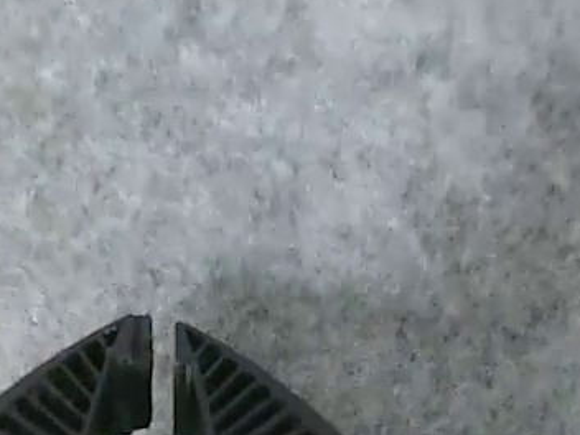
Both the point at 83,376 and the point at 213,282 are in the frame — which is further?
the point at 213,282

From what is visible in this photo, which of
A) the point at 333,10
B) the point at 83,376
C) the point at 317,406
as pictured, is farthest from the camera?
the point at 333,10

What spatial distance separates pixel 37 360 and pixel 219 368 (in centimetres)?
5.1

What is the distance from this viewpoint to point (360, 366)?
15.2 cm

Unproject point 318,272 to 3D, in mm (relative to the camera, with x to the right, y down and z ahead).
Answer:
(6, 12, 156)

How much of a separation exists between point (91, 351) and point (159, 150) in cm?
5.6

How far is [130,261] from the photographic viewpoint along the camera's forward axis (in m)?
0.154

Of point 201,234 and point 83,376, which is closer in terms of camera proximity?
point 83,376

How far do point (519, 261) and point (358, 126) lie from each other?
44 mm

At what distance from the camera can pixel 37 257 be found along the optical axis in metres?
0.153

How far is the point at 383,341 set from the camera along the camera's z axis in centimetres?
15.4

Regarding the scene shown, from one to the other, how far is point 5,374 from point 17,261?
0.077 feet

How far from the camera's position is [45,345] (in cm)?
14.8

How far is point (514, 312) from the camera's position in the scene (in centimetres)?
15.7

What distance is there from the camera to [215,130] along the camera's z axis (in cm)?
16.2

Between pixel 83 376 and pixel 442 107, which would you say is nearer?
pixel 83 376

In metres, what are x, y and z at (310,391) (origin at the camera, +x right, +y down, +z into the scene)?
(0.004, 0.035, 0.150)

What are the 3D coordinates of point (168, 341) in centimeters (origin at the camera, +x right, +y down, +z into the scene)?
(-2.5, 2.6, 15.1)

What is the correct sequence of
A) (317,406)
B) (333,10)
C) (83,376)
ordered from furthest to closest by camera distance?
(333,10)
(317,406)
(83,376)

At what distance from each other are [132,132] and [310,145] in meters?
0.039

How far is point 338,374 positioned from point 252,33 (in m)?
0.078

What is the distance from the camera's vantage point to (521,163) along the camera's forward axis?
165 millimetres

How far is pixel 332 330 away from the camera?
0.154 meters
